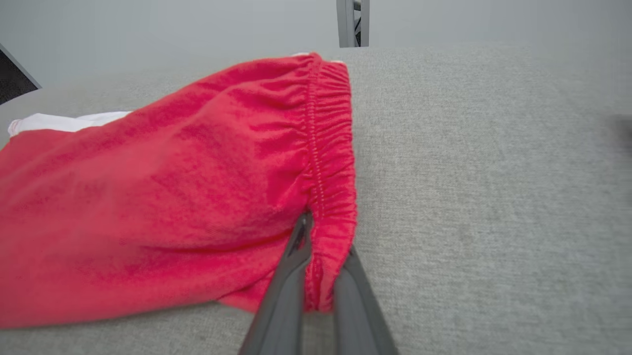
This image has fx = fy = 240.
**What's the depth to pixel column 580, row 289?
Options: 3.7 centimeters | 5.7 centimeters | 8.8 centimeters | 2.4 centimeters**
8.8 centimeters

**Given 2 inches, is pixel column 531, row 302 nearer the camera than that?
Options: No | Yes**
No

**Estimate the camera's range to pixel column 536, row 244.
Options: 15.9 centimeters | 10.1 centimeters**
10.1 centimeters

